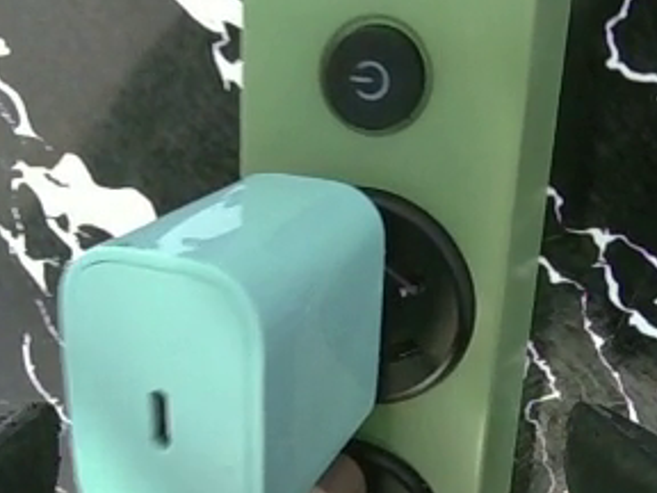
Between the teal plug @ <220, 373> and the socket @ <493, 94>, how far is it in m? 0.058 meters
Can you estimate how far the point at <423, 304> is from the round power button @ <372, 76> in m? 0.036 meters
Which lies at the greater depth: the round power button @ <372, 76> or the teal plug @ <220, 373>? The round power button
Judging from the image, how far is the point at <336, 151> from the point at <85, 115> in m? 0.076 meters
